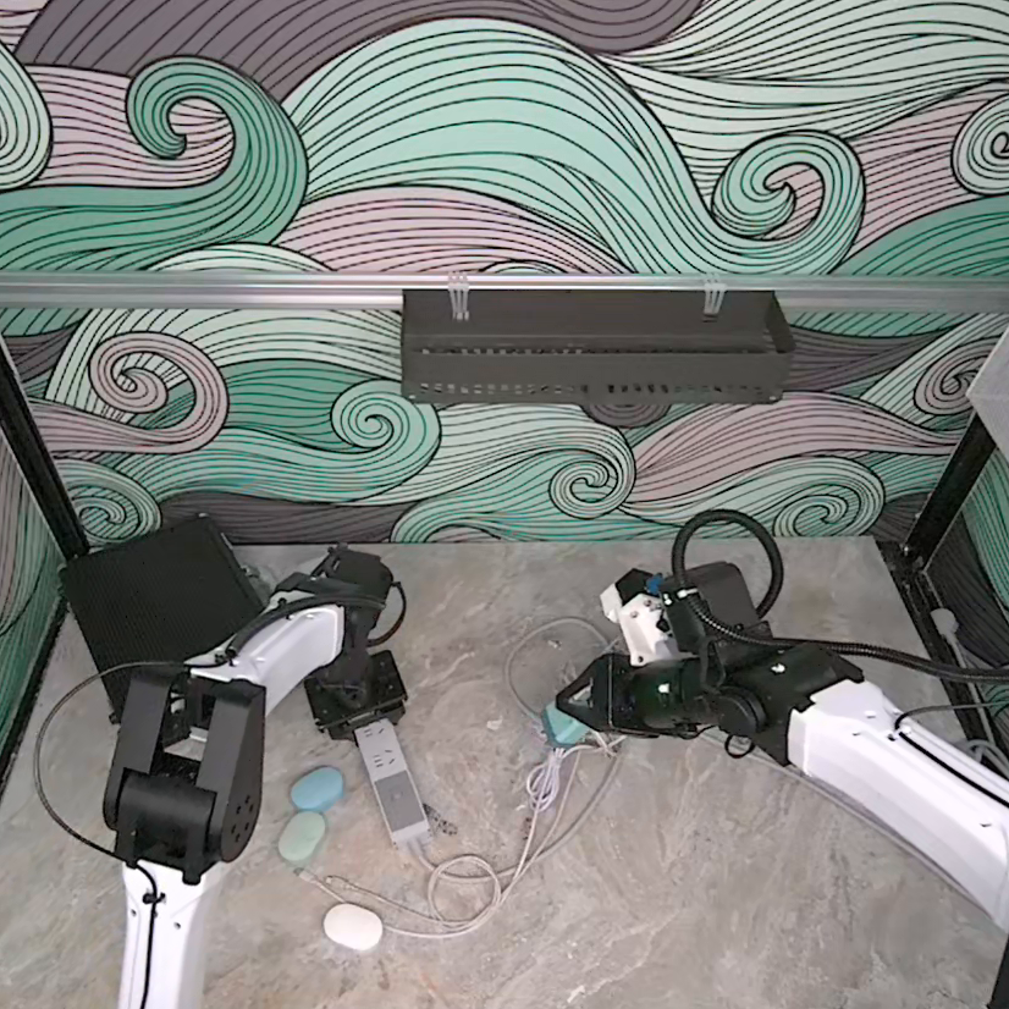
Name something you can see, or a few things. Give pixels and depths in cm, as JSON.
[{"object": "white earbud case", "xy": [353, 925], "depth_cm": 87.8}]
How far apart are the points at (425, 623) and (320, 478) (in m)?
0.247
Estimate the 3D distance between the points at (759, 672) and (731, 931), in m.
0.387
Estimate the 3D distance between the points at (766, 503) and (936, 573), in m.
0.269
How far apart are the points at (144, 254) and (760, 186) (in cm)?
65.2
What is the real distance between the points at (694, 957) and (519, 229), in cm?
76.3
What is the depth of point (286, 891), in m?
0.921
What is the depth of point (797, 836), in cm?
96.5
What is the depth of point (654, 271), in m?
0.969
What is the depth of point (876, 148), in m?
0.875
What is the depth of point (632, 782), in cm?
100.6
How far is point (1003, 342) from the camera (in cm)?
93.9
